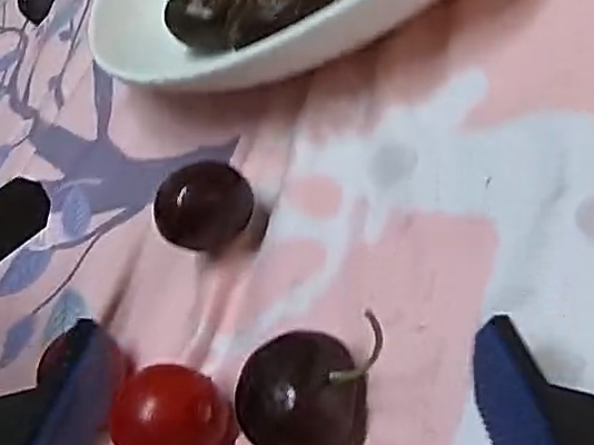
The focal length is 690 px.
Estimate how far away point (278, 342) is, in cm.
15.3
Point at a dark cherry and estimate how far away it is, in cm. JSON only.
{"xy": [203, 209], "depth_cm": 19.7}
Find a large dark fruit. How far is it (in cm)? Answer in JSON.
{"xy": [302, 385], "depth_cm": 14.4}
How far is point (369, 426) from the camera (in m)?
0.149
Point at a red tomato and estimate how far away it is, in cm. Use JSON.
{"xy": [171, 415], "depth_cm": 15.9}
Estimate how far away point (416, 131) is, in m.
0.196
